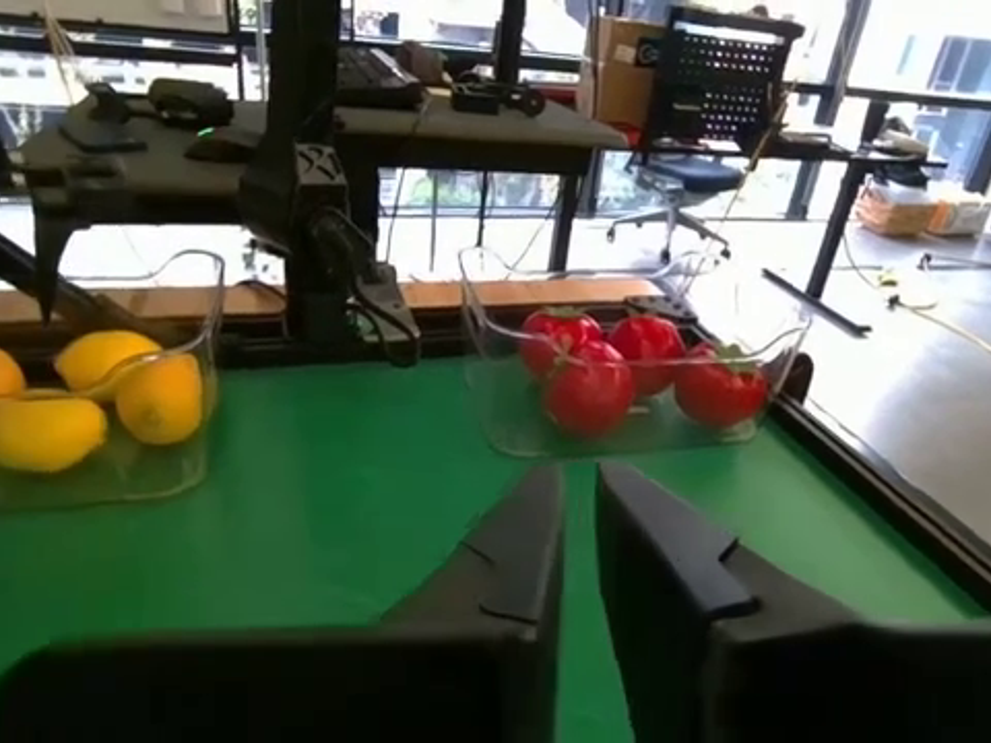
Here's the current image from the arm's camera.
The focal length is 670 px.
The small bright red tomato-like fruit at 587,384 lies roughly 378 mm from the fingertips.
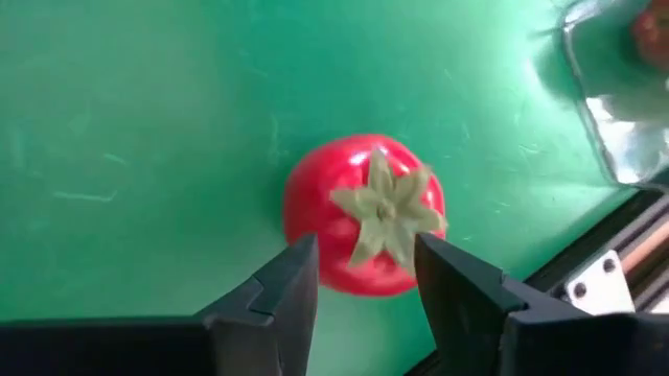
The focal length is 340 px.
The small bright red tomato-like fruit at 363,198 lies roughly 25 mm from the fingertips.
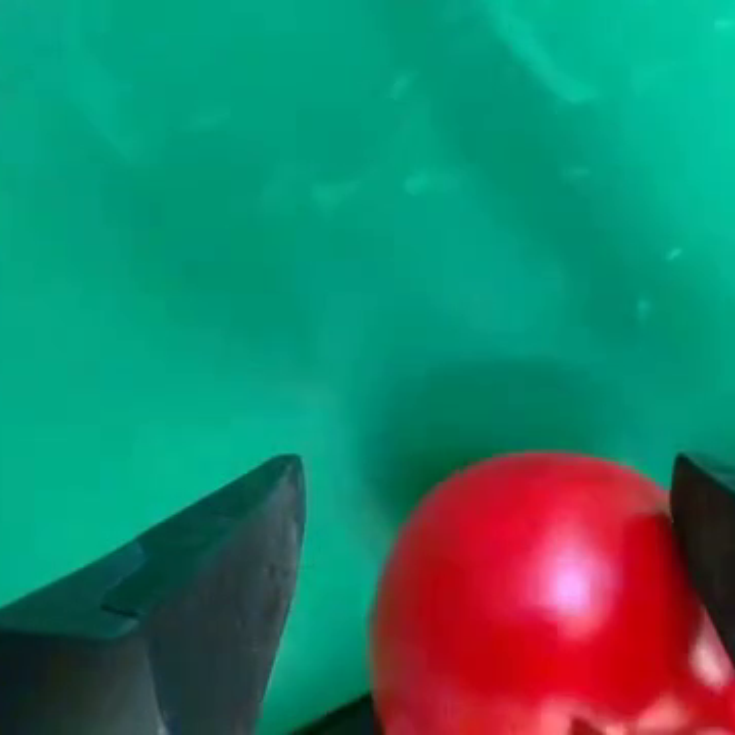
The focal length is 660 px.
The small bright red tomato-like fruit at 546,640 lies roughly 26 mm from the fingertips.
